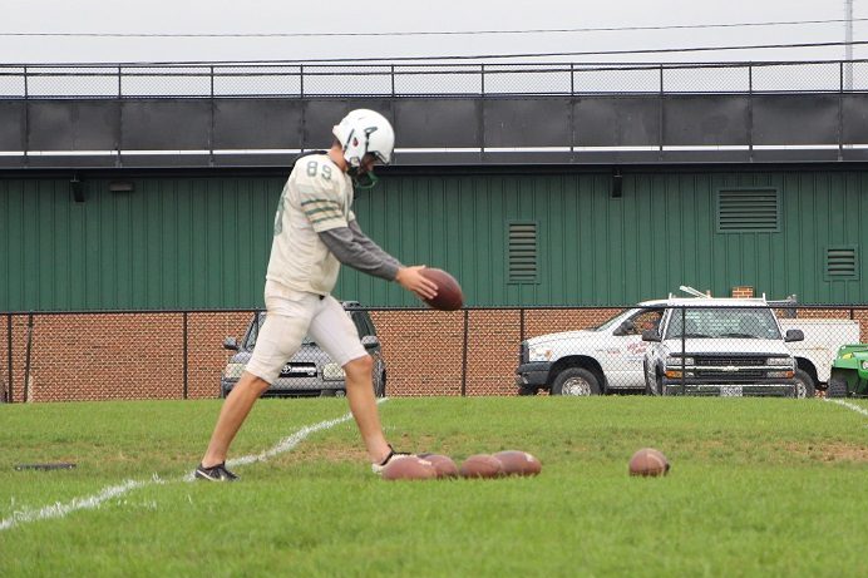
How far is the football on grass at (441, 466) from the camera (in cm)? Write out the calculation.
Edges: (420, 456), (457, 477)
Real size ≈ 22.7 cm
Size in the image = √((457 − 420)² + (477 − 456)²) = 43 px
Focal length ≈ 3250 px
Depth = focal length × real size ÷ size in the image = 3250 × 22.7 ÷ 43 = 1715.7 cm
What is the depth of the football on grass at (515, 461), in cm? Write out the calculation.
Edges: (499, 463), (540, 463)
Real size ≈ 22.7 cm
Size in the image = 540 − 499 = 41 px
Depth = focal length × real size ÷ size in the image = 3250 × 22.7 ÷ 41 = 1799.4 cm
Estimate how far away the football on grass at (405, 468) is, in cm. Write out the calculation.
Edges: (380, 471), (436, 471)
Real size ≈ 29.4 cm
Size in the image = 436 − 380 = 56 px
Depth = focal length × real size ÷ size in the image = 3250 × 29.4 ÷ 56 = 1706.2 cm
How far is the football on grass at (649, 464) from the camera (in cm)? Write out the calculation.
Edges: (627, 465), (670, 465)
Real size ≈ 23.1 cm
Size in the image = 670 − 627 = 43 px
Depth = focal length × real size ÷ size in the image = 3250 × 23.1 ÷ 43 = 1745.9 cm
